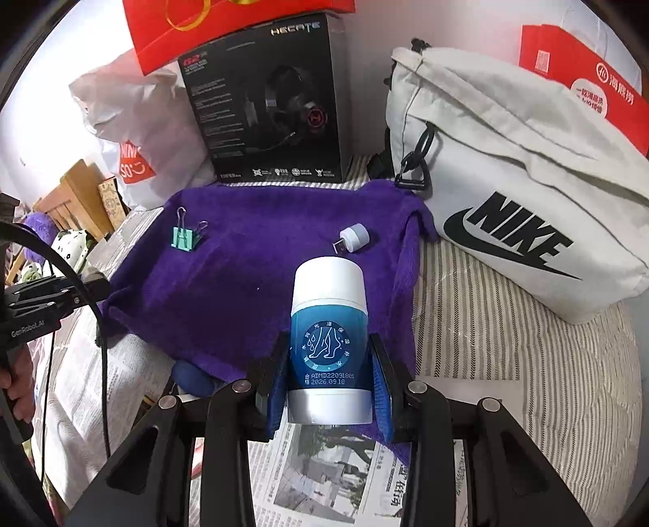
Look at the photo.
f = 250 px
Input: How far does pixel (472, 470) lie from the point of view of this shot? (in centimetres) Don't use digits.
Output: Five centimetres
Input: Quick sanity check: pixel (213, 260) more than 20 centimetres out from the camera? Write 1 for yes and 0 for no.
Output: 1
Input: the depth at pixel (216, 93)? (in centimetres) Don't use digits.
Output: Twenty-three centimetres
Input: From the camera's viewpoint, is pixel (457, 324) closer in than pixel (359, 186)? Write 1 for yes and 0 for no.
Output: 1
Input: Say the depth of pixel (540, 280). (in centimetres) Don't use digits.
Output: Seventeen centimetres
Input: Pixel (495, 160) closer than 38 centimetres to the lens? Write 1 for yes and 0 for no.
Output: 1
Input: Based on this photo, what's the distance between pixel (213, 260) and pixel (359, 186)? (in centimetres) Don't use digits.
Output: Twenty-one centimetres
